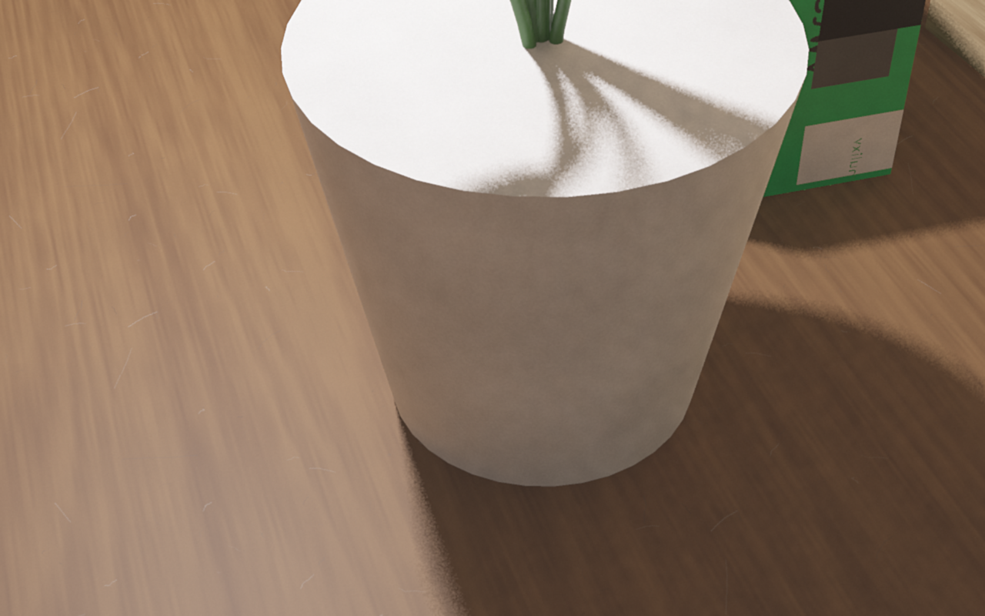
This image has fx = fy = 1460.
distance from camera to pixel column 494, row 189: 35.0 centimeters
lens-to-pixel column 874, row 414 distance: 46.9 centimeters
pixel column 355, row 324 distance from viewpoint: 50.5 centimeters
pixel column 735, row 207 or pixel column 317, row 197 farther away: Pixel column 317, row 197
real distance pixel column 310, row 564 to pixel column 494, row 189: 14.1 centimeters
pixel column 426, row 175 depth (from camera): 35.5 centimeters
